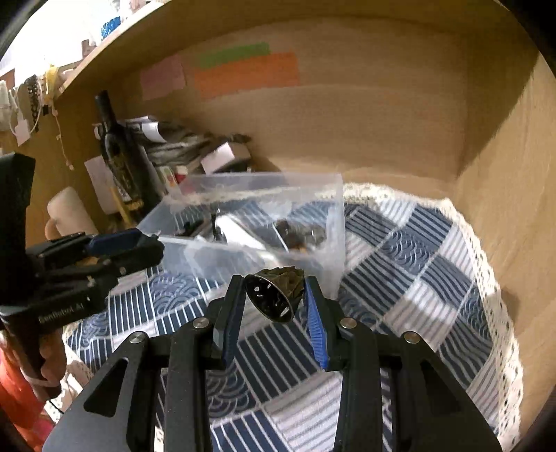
- Determine whether pixel [217, 272] or pixel [136, 75] is closer to the camera.
- That's pixel [217, 272].
- What's the spatial distance between pixel [255, 207] and pixel [136, 75]?
- About 45.5 cm apart.
- Tell me: pixel [179, 201] or pixel [405, 289], which is nearer the camera?
- Pixel [405, 289], by the look of it.
- Compare the depth of pixel [232, 311] and pixel [255, 207]; which is closer to the camera?
- Pixel [232, 311], by the look of it.
- What's the camera depth reading for pixel [355, 107]?
- Roughly 29.9 cm.
- distance pixel [405, 289] and pixel [179, 201]
- ~34.8 cm
